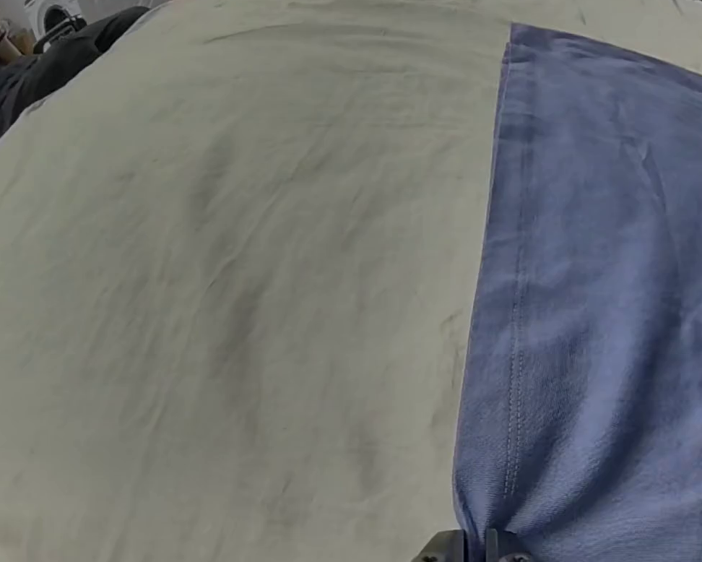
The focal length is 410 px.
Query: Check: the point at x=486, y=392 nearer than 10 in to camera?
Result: yes
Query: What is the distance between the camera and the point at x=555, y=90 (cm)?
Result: That's 26.2 cm.
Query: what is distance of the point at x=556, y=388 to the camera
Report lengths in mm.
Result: About 144 mm.
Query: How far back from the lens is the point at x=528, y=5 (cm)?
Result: Somewhere near 40.8 cm.
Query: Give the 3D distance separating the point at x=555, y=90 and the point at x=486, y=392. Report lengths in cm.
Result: Looks like 23.9 cm.
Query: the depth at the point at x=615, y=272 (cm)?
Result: 17.1 cm, roughly.
